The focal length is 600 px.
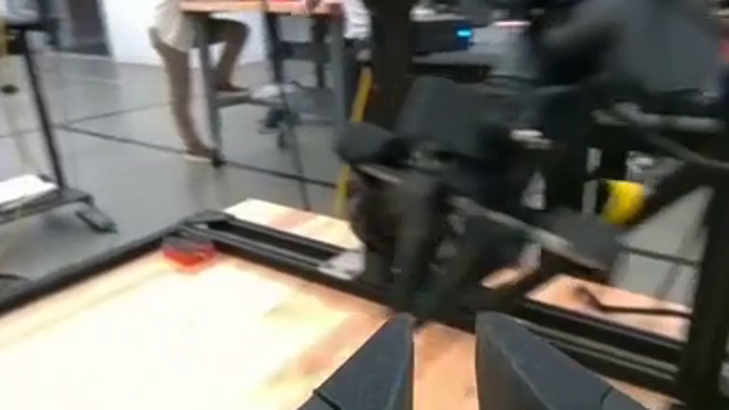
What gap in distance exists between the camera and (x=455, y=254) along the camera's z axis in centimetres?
37.7

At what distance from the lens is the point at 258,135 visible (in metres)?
4.138

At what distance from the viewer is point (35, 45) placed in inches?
105.42

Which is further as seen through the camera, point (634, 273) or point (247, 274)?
point (634, 273)

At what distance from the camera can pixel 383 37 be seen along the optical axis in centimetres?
60.2

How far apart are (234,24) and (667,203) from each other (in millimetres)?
3249

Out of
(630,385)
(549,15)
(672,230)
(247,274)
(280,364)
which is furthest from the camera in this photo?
(672,230)

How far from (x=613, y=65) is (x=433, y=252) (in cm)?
15.3

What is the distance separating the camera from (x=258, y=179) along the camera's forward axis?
3393mm

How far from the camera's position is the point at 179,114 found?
356.1 centimetres

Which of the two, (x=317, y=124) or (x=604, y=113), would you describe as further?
(x=317, y=124)

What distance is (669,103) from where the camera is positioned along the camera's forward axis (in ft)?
1.027

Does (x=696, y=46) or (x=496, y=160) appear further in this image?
(x=496, y=160)

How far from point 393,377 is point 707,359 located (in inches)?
20.56

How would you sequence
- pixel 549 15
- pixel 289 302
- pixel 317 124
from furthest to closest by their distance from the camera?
pixel 317 124
pixel 289 302
pixel 549 15

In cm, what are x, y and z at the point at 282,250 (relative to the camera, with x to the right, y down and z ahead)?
(-11.3, 6.5, 83.9)

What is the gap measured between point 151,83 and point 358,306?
4.851 metres

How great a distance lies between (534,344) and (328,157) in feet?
11.848

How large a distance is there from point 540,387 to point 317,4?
2.868m

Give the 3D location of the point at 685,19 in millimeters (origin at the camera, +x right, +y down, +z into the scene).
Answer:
(174, -101, 317)

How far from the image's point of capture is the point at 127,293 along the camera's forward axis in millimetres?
768

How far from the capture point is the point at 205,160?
374.3 centimetres

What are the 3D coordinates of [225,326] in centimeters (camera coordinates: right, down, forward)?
(-15.8, 14.0, 68.6)
